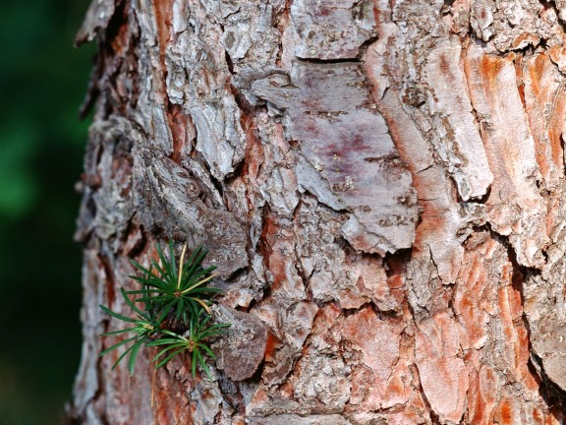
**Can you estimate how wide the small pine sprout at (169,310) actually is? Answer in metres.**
0.060 m

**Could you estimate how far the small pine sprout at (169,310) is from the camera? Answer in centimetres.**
51.8 cm

